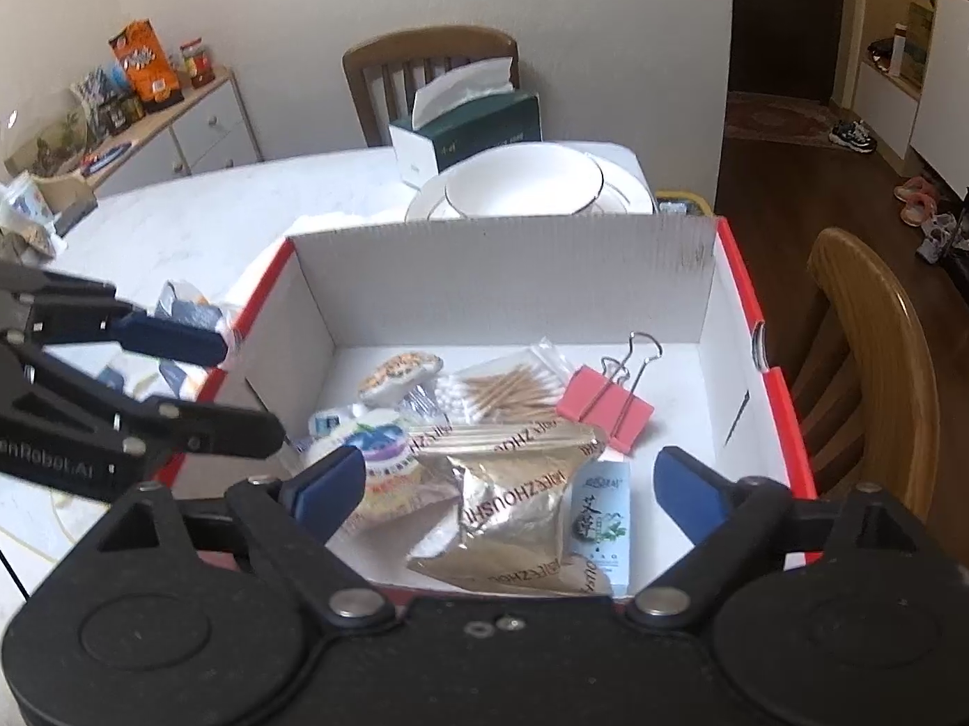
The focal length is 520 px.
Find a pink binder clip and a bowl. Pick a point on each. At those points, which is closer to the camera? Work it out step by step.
Pink binder clip: at (594, 398), depth: about 29.7 cm
Bowl: at (521, 178), depth: about 40.3 cm
Comparison: 29.7 < 40.3
Closer to the camera: pink binder clip
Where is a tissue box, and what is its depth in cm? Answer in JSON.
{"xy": [490, 122], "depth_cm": 51.1}
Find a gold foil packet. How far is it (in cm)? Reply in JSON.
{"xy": [501, 539], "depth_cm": 20.1}
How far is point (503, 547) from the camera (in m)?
0.200
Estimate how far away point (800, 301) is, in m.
1.396
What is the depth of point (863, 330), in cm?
36.4
